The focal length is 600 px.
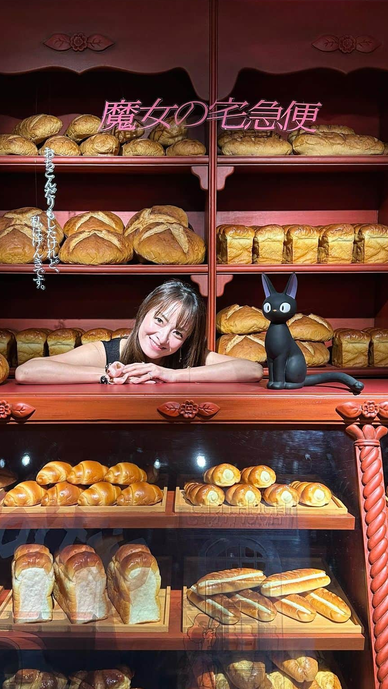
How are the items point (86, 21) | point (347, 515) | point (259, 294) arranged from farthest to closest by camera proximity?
point (259, 294) → point (86, 21) → point (347, 515)

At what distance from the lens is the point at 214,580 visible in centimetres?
166

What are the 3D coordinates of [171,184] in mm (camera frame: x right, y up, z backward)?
(-116, 812, -3097)

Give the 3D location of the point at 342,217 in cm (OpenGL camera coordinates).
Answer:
(77, 66, -317)

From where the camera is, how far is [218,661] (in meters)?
1.64

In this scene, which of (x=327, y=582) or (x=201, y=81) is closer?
(x=327, y=582)

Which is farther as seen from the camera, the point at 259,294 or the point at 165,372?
the point at 259,294

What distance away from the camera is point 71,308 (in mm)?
3149

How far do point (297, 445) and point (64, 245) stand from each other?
162 cm

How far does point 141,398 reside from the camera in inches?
64.0

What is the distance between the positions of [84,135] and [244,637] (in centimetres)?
229

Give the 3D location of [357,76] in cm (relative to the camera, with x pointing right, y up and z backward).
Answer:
(81, 133, -309)

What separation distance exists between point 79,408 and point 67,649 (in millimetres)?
673

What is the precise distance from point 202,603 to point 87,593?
0.32m

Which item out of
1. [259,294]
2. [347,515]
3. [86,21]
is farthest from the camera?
[259,294]

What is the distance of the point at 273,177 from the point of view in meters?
3.13

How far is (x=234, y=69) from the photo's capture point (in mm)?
2720

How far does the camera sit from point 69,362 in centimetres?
225

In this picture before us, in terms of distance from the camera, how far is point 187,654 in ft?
5.39

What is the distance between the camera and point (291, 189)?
124 inches

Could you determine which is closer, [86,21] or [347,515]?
[347,515]

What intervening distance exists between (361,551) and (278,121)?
2.09 m

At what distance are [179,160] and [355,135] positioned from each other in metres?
0.88
